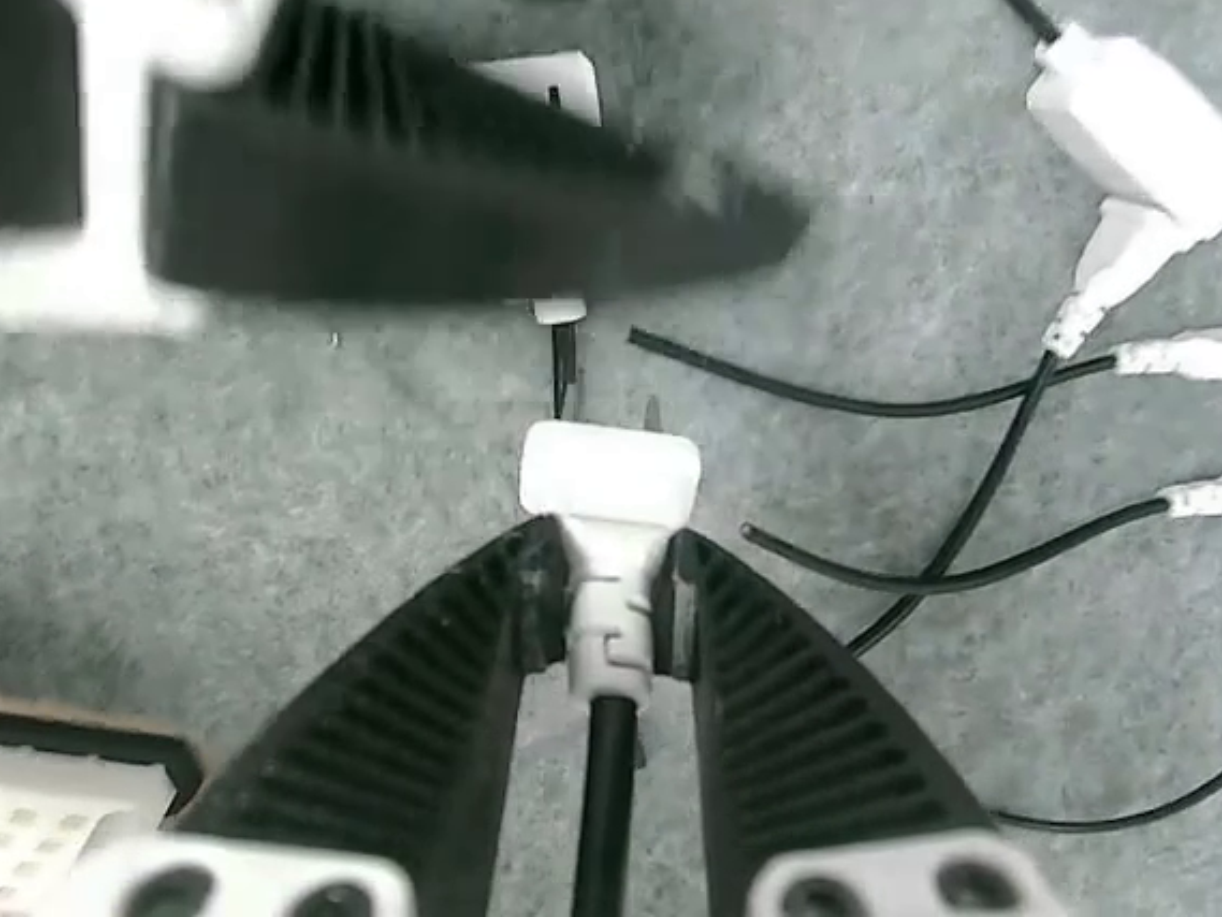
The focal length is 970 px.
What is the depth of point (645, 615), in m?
0.13
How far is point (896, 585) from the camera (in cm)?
25.5
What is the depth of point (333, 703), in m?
0.09
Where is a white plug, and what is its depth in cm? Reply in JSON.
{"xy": [619, 488], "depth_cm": 13.2}
